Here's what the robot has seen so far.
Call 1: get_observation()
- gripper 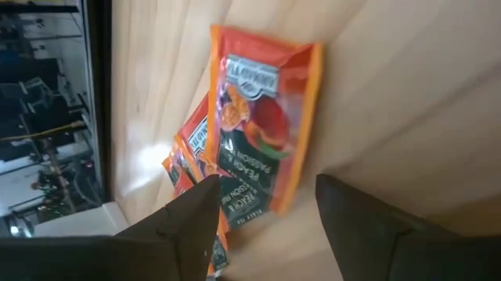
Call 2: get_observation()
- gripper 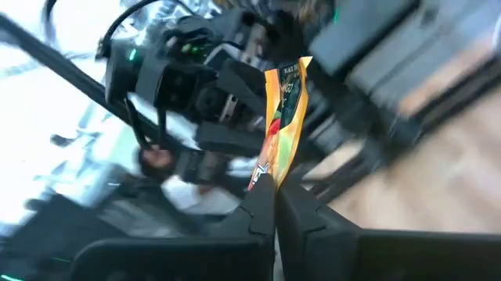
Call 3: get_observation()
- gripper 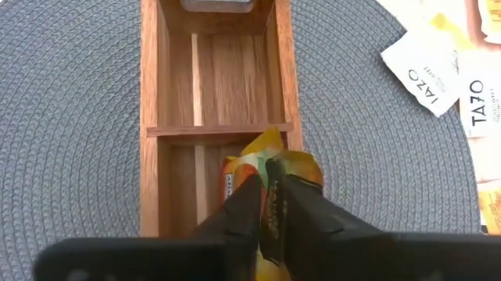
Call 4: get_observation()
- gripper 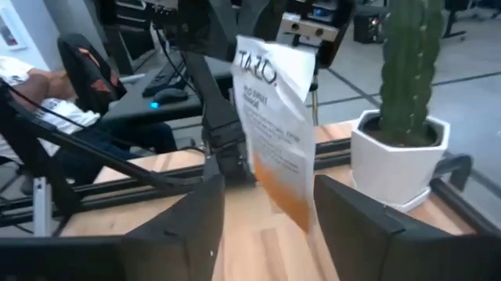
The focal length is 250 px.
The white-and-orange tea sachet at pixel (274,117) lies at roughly 5 in from the camera.
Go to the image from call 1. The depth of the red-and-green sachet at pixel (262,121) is 4 in.
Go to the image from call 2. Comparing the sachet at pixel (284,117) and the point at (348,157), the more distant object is the point at (348,157).
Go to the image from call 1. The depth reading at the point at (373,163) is 4 in.
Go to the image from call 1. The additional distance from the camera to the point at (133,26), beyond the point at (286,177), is 3 in.
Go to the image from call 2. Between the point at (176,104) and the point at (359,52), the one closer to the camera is the point at (176,104).
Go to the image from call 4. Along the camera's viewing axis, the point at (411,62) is 13 in out.
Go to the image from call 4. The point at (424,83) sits 14 in from the camera.
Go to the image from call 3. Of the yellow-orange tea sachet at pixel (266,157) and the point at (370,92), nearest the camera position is the yellow-orange tea sachet at pixel (266,157).
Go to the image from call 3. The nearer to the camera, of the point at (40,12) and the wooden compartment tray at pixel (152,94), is the wooden compartment tray at pixel (152,94).
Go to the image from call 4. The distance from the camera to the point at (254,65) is 5 in.
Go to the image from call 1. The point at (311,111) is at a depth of 4 in.
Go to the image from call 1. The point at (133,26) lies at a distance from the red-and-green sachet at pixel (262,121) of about 6 in.
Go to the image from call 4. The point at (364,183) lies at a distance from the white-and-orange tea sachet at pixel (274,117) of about 15 in.
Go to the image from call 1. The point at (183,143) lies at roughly 7 in from the camera.
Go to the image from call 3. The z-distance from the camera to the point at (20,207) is 6 in.
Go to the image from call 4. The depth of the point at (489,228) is 14 in.
